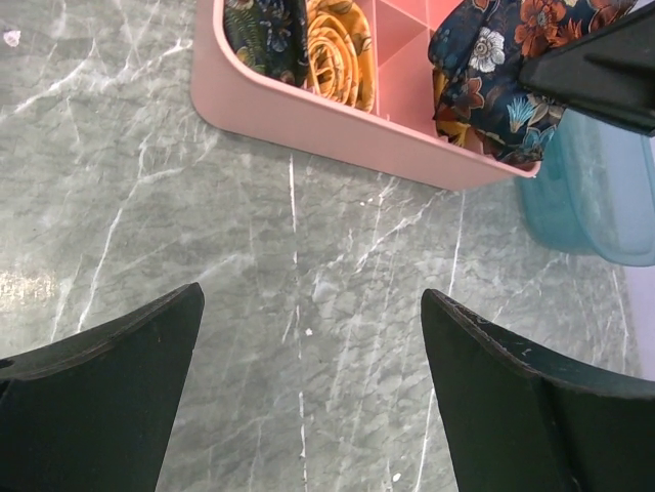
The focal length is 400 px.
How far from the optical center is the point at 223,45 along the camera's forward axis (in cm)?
20.5

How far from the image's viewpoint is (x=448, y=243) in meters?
0.405

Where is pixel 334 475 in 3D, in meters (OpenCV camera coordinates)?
(0.006, 0.166, 0.292)

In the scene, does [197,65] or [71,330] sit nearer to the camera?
[71,330]

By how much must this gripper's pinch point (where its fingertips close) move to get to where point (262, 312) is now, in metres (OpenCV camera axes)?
(-0.039, 0.027, 0.133)

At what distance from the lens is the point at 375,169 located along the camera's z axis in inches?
14.02

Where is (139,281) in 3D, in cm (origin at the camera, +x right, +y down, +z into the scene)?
(-11.3, 2.0, 24.3)

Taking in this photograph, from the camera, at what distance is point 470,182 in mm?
381

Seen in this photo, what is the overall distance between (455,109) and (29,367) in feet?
0.838

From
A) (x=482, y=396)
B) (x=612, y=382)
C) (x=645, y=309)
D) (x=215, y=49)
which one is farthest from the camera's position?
(x=645, y=309)

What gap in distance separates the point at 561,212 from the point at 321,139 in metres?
0.319

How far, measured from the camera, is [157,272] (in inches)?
9.80

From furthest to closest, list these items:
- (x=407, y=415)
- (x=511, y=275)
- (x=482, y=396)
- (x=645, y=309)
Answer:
(x=645, y=309), (x=511, y=275), (x=407, y=415), (x=482, y=396)

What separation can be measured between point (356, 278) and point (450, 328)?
0.218 m

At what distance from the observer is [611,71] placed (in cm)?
21.8

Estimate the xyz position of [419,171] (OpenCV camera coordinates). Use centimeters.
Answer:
(8.2, -6.8, 35.6)

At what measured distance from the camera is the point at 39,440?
0.218 ft

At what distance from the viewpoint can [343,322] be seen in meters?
0.319

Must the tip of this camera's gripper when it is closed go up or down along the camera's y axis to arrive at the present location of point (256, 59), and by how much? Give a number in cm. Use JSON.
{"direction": "up", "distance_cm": 12.1}

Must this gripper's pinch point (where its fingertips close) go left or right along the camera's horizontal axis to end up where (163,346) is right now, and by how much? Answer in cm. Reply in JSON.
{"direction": "left", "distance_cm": 4.1}

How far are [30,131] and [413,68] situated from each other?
28.0 cm

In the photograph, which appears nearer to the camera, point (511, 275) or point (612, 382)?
point (612, 382)

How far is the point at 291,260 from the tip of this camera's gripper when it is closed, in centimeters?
15.4

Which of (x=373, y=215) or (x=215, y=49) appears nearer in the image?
(x=215, y=49)

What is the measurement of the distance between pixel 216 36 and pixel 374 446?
302 millimetres

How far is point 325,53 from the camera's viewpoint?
0.995ft

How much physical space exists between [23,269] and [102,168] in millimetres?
72
